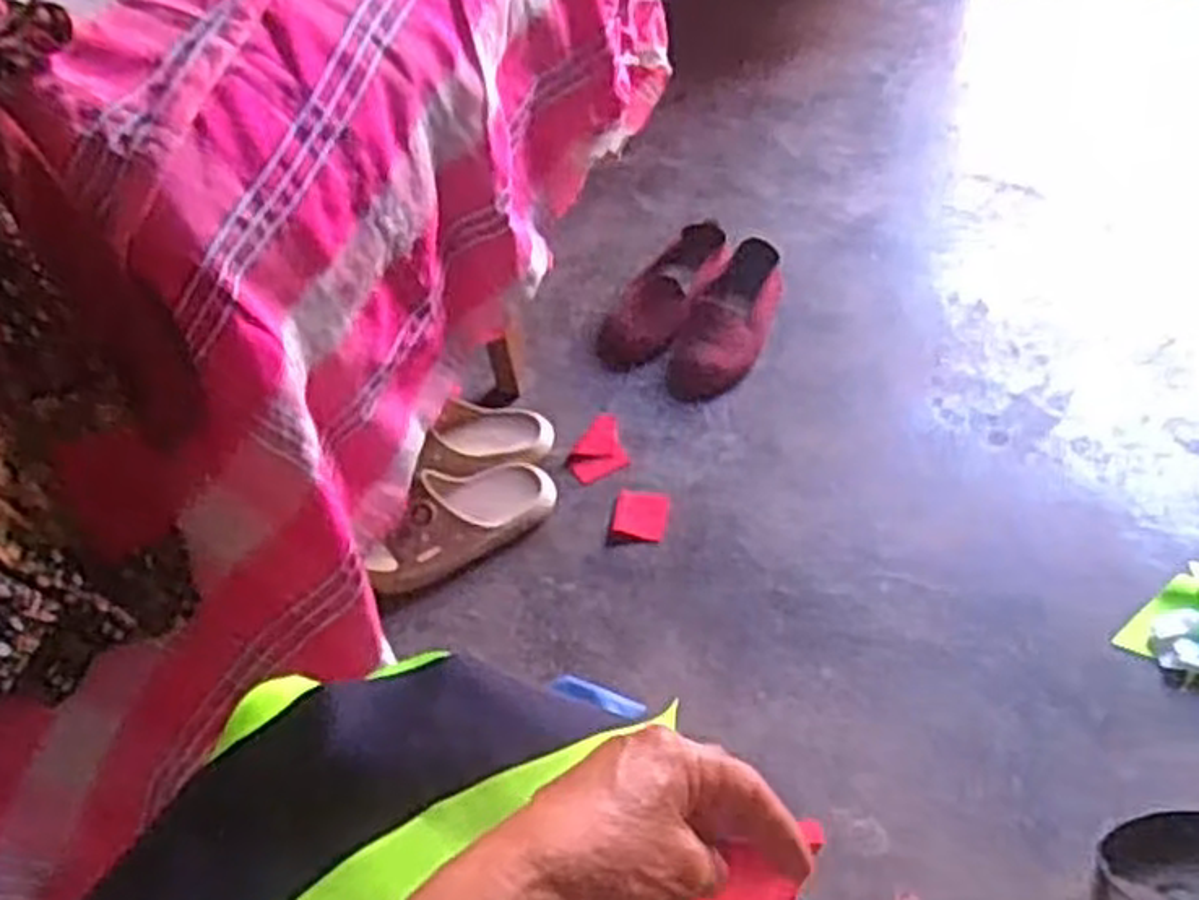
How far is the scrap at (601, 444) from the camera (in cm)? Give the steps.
Edges: (566, 465), (620, 436)
Actual size ≈ 6.5 cm
Size in the image = √((620 - 566)² + (465 - 436)²) = 61 px
Focal length ≈ 1140 px
Depth = focal length × actual size / size in the image = 1140 × 6.5 / 61 = 121.5 cm
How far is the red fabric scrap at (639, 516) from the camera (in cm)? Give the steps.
Edges: (611, 516), (669, 516)
Actual size ≈ 5.8 cm
Size in the image = 669 - 611 = 58 px
Depth = focal length × actual size / size in the image = 1140 × 5.8 / 58 = 114.0 cm
